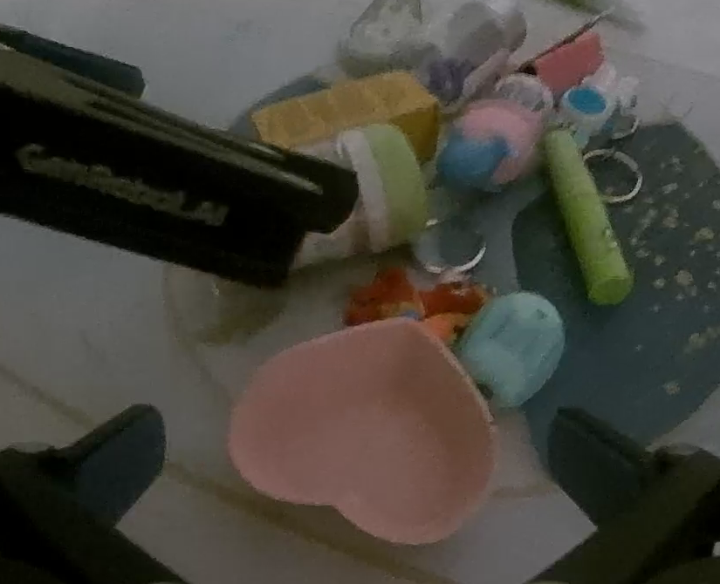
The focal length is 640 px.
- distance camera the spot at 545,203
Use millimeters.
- Roughly 277 millimeters from the viewpoint.
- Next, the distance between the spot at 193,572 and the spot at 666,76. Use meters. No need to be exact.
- Close to 0.35 meters.
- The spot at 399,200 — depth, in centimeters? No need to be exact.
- Approximately 24 centimeters.
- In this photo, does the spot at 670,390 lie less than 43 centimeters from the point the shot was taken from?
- yes
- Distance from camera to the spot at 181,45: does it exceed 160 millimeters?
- yes
